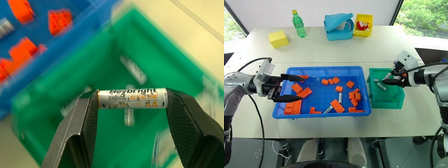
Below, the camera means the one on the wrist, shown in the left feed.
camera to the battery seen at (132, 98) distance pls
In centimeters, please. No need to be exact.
9 cm
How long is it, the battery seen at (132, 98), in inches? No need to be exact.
2 in
